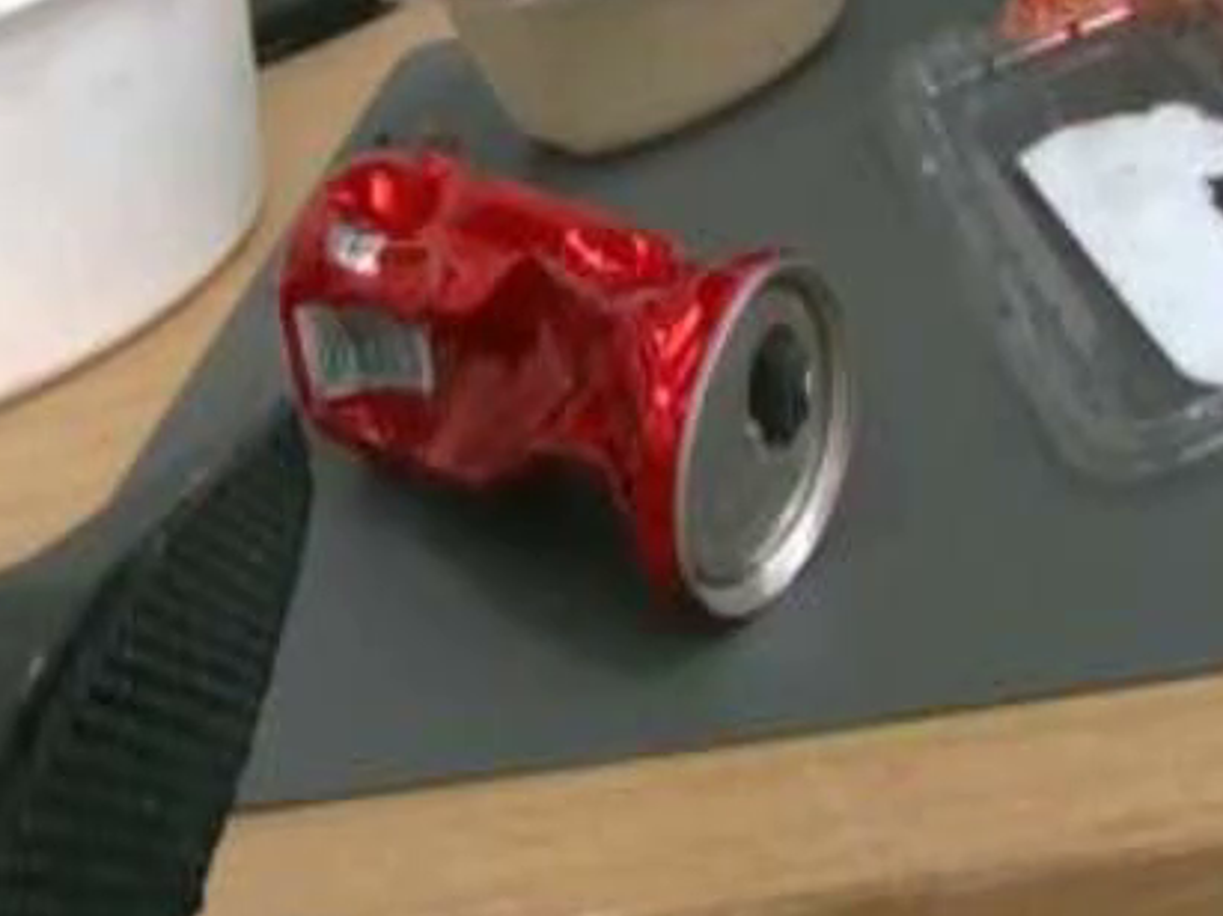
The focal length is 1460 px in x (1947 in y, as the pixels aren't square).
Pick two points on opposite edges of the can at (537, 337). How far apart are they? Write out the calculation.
Physical size ~ 13.1 cm
Opposite edges: (295, 224), (843, 480)
Size in pixels = sqrt((843 - 295)**2 + (480 - 224)**2) = 605 px
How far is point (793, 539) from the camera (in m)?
0.278
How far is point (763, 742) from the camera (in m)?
0.246
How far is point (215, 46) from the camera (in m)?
0.445
